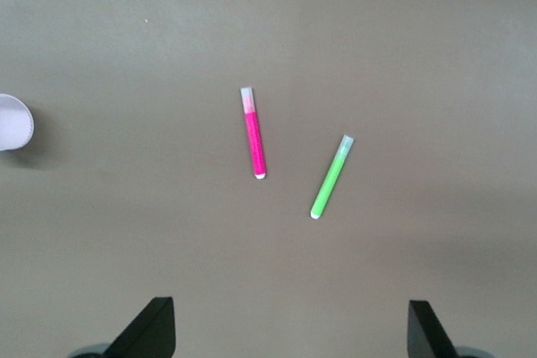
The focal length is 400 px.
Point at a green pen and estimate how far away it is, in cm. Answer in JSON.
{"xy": [345, 145], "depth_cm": 57.8}
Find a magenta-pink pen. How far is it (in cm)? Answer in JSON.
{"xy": [247, 92], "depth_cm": 56.8}
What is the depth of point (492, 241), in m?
0.61
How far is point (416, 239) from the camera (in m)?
0.61
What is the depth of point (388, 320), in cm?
63.8
